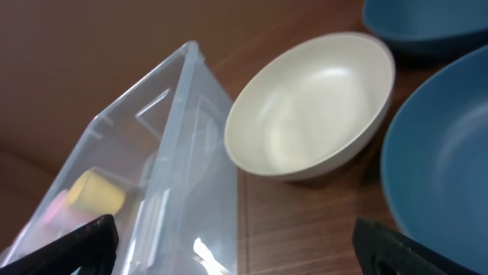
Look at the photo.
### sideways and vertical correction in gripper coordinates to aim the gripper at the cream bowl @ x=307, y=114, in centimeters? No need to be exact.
8 centimeters right, then 4 centimeters down

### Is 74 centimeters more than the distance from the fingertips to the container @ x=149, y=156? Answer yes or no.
Yes

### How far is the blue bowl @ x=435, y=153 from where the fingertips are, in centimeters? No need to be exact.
19 centimeters

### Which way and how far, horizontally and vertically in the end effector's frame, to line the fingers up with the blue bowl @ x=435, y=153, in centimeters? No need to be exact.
15 centimeters right, then 2 centimeters down

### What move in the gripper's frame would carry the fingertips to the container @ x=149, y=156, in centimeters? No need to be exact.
19 centimeters left, then 17 centimeters down, then 37 centimeters forward

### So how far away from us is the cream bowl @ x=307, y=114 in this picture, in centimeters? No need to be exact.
32 centimeters

